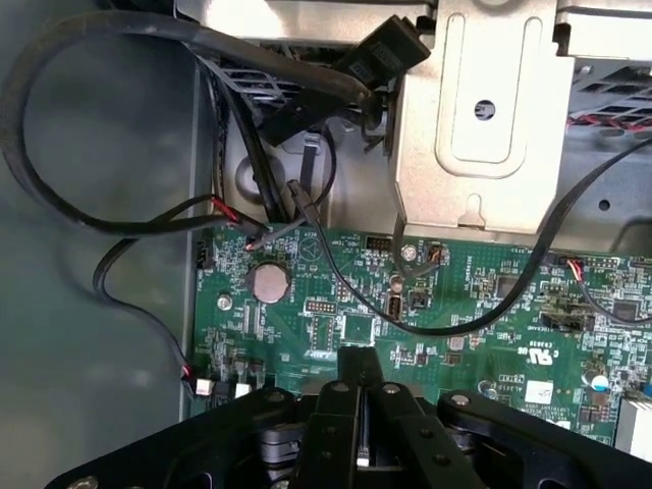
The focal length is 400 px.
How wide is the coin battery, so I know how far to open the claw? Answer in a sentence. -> To grasp the coin battery, the gripper must open about 0.022 m.
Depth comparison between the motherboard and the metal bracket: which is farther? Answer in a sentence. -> Out of the motherboard and the metal bracket, the one further from the camera is the motherboard.
